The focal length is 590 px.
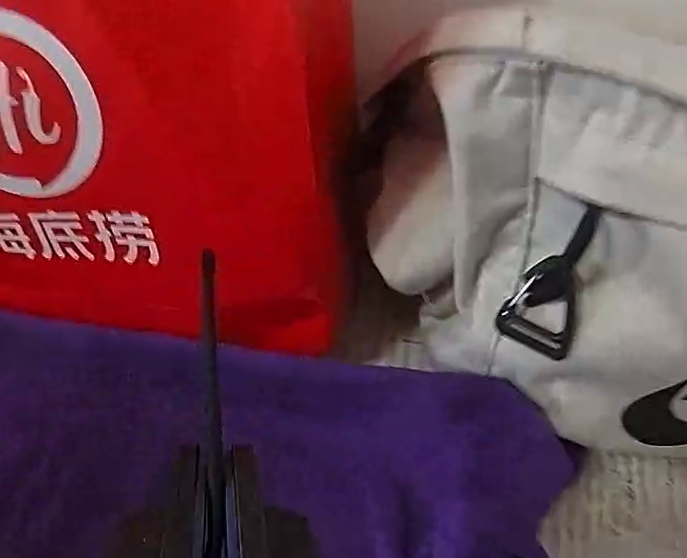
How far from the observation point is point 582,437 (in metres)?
0.239

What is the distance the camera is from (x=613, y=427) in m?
0.232

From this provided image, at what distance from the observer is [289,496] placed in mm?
237

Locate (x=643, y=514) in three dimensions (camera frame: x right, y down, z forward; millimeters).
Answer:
(145, 103, 230)

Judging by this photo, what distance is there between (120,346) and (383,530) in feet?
0.479

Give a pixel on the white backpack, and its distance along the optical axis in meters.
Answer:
(677, 236), 0.186 meters

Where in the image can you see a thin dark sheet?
(211, 369)

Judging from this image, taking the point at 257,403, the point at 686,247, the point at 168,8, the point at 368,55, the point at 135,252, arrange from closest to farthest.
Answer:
1. the point at 168,8
2. the point at 686,247
3. the point at 135,252
4. the point at 257,403
5. the point at 368,55

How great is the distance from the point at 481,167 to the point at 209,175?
3.88 inches

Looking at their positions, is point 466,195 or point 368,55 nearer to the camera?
point 466,195

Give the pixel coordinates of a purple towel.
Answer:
(163, 453)

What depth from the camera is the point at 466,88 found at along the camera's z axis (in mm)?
194

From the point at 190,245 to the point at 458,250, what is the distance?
10.7 cm

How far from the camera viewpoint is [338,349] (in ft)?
0.978

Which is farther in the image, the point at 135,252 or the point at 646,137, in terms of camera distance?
the point at 135,252

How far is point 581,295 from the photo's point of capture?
21.1 cm

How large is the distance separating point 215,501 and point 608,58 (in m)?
0.174

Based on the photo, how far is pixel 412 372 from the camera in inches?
9.63

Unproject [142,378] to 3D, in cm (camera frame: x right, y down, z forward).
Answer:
(-9.4, 4.7, 26.1)

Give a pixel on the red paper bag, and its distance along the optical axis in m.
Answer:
(88, 45), 0.166 m

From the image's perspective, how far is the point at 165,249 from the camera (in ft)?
0.744
